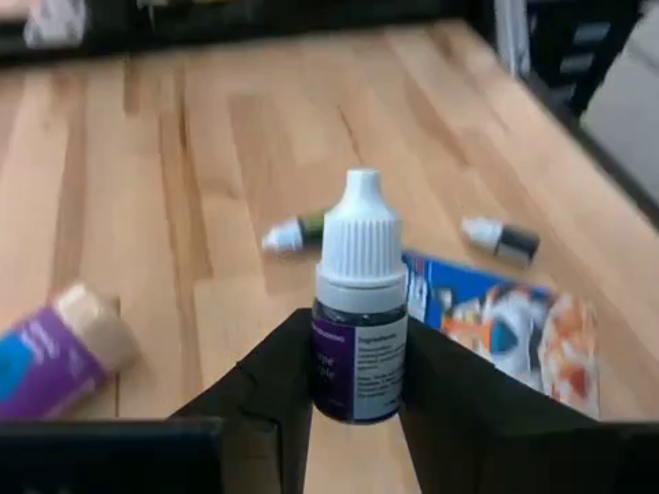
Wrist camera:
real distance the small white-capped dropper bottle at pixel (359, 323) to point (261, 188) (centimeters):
25.7
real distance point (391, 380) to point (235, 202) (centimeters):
25.0
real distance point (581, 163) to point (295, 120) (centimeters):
23.4
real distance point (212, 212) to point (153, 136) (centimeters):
10.0
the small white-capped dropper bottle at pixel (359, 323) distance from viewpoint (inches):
3.2
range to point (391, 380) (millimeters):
87
